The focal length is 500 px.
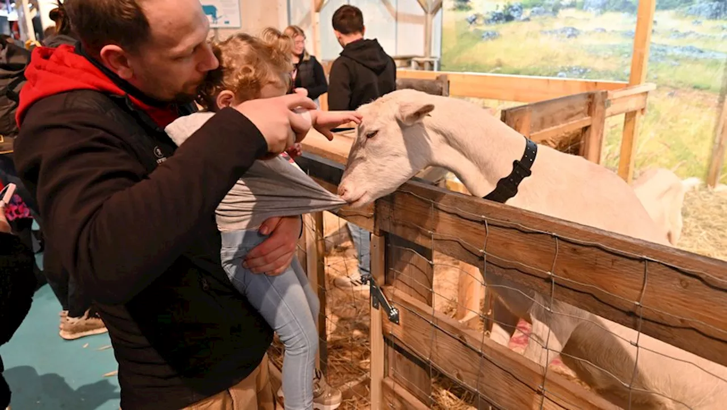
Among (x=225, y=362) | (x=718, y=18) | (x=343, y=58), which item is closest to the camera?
(x=225, y=362)

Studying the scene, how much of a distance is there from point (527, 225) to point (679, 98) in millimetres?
7957

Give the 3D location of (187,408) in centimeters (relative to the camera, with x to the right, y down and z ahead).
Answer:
(-49, 57, 140)

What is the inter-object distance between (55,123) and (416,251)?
1.41 meters

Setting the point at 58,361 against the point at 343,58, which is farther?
the point at 343,58

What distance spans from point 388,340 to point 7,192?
1.89m

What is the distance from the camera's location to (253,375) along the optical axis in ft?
5.11

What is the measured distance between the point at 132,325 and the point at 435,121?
4.64 feet

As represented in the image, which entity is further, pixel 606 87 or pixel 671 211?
pixel 606 87

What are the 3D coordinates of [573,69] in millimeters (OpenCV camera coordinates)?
(3856, -2494, 9234)

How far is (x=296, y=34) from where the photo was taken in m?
5.18

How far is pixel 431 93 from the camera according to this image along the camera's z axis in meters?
5.68

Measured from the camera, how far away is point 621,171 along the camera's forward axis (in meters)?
5.17

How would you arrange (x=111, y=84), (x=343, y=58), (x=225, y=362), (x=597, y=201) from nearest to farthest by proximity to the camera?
1. (x=111, y=84)
2. (x=225, y=362)
3. (x=597, y=201)
4. (x=343, y=58)

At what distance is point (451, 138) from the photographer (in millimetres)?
2158

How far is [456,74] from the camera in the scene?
6.27m

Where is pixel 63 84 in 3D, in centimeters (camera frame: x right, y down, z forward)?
(-62, -25, 104)

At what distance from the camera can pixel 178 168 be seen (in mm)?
866

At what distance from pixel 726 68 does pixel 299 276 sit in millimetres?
8058

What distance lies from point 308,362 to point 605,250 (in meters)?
1.08

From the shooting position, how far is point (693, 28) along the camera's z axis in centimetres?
768

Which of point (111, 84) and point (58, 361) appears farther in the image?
point (58, 361)

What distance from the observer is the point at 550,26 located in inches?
372
